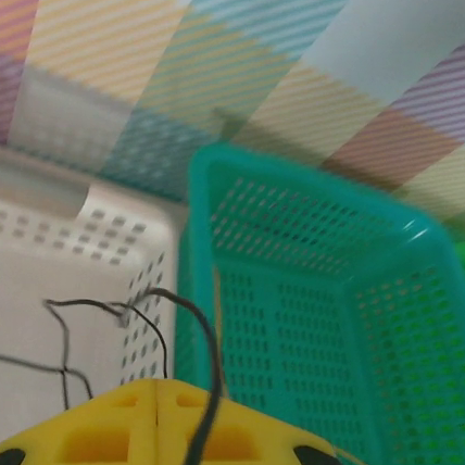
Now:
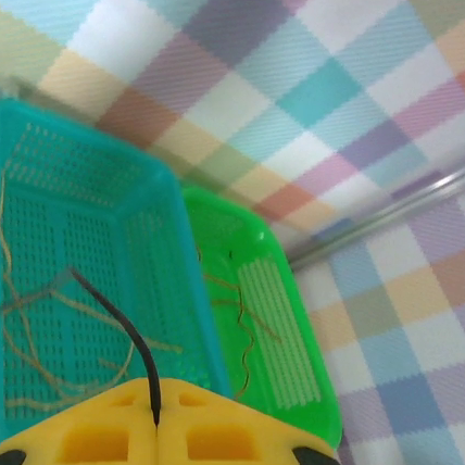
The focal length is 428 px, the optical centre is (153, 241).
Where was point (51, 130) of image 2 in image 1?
[269, 183]
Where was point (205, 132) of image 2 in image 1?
out of view
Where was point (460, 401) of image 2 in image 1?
out of view
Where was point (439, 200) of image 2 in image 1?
out of view
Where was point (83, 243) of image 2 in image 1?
[302, 330]
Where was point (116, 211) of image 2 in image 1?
[344, 278]
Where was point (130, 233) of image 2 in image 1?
[368, 312]
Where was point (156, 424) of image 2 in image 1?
on the gripper
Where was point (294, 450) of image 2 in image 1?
on the gripper
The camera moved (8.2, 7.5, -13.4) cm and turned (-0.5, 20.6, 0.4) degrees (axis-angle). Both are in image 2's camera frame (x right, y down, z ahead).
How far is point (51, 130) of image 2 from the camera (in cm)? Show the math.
Same point in image 1: (269, 183)
Lens distortion: small
Without the rotation = (269, 183) rotated by (0.5, -20.6, -0.4) degrees = (112, 181)
Shift in x = 112 - 51 = 61 px
Pixels from centre = 112 - 153 = -41 px
Depth = (focal length × move right - pixels from centre × move ahead) / shift = (428 × 8.2 - (-41) × (-13.4)) / 61 = (3509.6 - 549.4) / 61 = 2960.2 / 61 = 48.5 cm
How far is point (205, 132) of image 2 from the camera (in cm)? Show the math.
Same point in image 1: out of view, so can't triangulate
Depth by eye ≈ 58.9 cm
